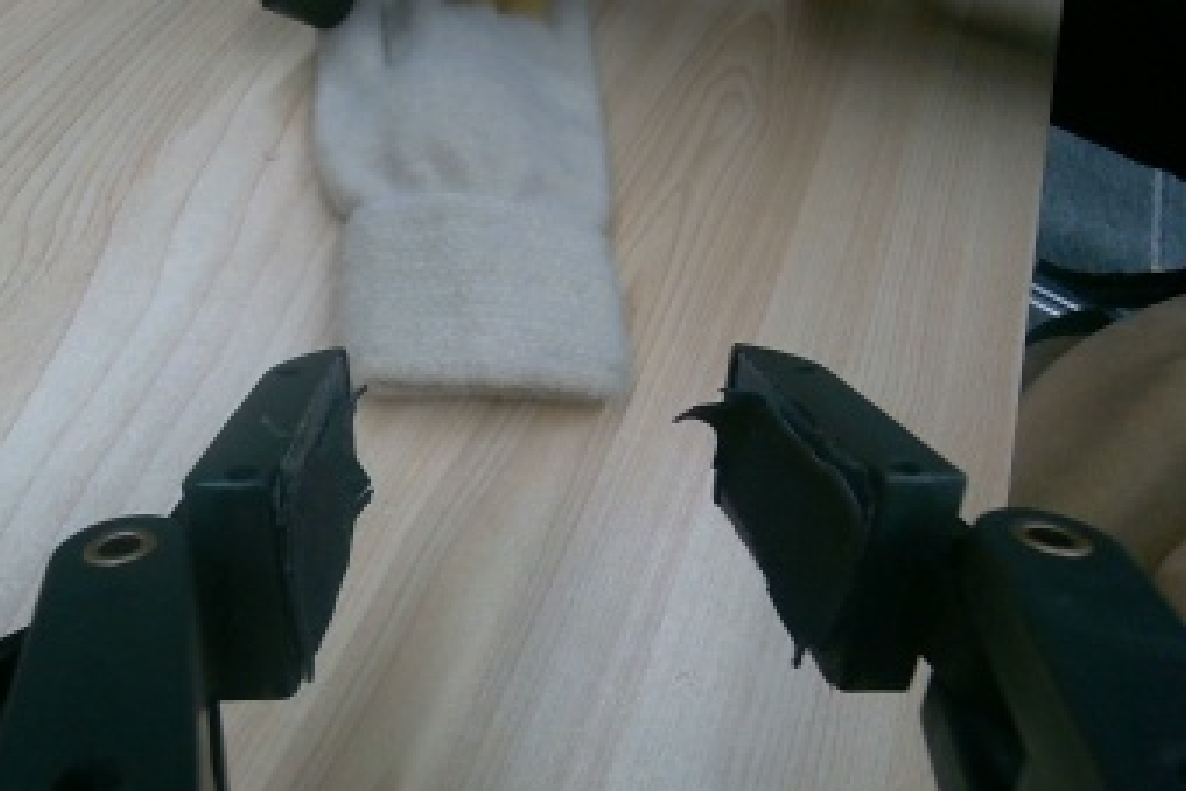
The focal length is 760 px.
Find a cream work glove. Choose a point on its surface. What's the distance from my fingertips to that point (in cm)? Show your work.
Where the fingertips would meet: at (523, 387), depth ≈ 10.8 cm
Cream work glove: at (460, 148), depth ≈ 21.2 cm
Forward = object depth - fingertip depth = 21.2 - 10.8 = 10.4 cm
Right of the fingertips ≈ -1.3 cm
Down from the fingertips ≈ -7.1 cm
Total distance = √(forward² + right² + down²) = √(10.4² + (-1.3)² + (-7.1)²) = 12.7 cm
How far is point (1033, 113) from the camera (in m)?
0.30
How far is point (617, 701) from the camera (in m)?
0.17
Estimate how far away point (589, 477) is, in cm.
19.5
